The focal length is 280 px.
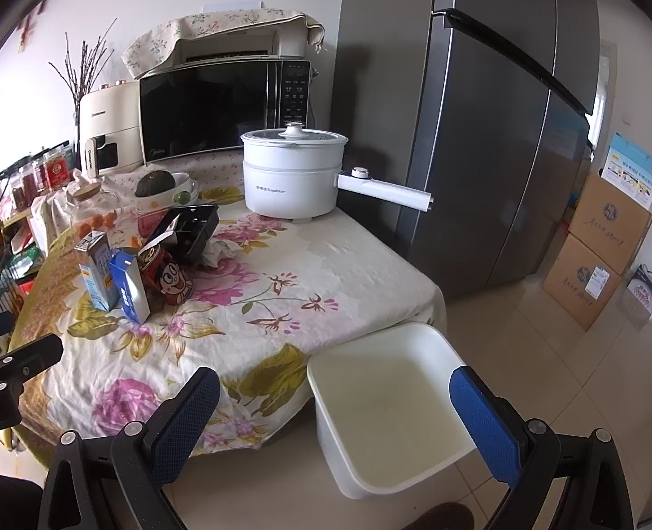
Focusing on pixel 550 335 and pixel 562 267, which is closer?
pixel 550 335

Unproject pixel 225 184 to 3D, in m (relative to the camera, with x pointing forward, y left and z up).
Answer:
(0.755, 0.294, 0.240)

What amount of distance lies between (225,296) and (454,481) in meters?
0.58

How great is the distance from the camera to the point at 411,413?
1.569 ft

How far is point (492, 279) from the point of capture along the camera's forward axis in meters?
0.87

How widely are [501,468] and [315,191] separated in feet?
1.81

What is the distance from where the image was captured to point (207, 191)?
714 mm

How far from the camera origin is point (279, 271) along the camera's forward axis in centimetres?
43.8

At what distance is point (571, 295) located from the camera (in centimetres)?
83.9

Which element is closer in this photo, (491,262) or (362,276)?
(362,276)

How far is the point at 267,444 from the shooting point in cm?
46.5

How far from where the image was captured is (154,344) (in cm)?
29.9

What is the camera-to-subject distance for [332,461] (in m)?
0.38

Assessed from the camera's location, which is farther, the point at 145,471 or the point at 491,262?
the point at 491,262

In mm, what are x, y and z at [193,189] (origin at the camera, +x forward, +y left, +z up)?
(606, 325, 191)

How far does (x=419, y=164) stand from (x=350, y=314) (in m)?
0.38

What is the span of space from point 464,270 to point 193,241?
0.73 meters
